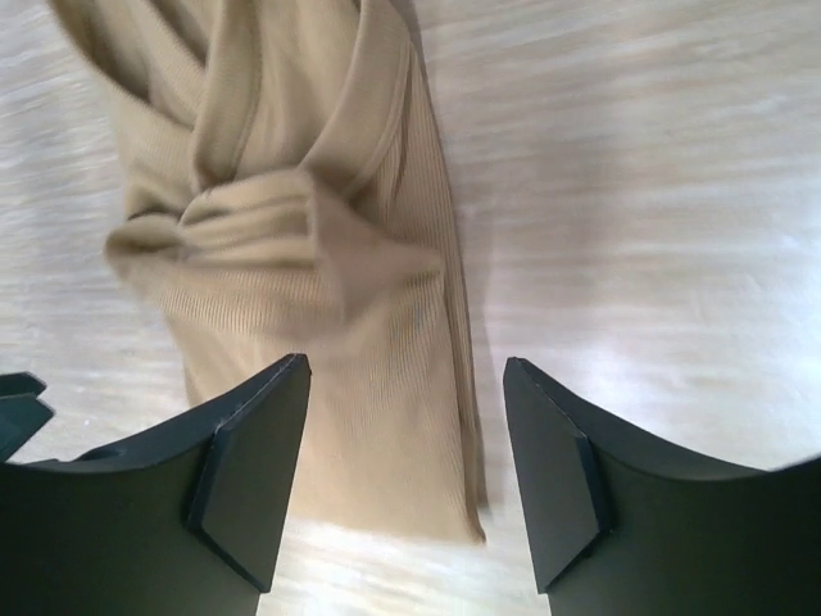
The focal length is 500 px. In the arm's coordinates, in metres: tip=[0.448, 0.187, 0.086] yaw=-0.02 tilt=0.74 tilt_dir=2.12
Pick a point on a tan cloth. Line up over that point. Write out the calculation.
Tan cloth: at (289, 227)
Spot straight below the gripper: (474, 315)
Offset right in the image ≈ -0.056 m
Offset up in the image ≈ 0.036 m
Image right, in the arm's axes = (cos(yaw), sin(yaw)) = (cos(-0.02), sin(-0.02)) = (1.000, -0.020)
Image up, in the arm's axes = (-sin(yaw), cos(yaw)) = (0.020, 1.000)
Move = offset right · image right + offset up · image up = -0.056 · (1.000, -0.020) + 0.036 · (0.020, 1.000) = (-0.055, 0.037) m
Target = tip + move = (0.448, 0.187) + (-0.055, 0.037) = (0.393, 0.224) m
Distance to move = √((-0.055)² + 0.037²) = 0.066 m
Already lined up (within 0.02 m)? 0.066 ≥ 0.02, so no
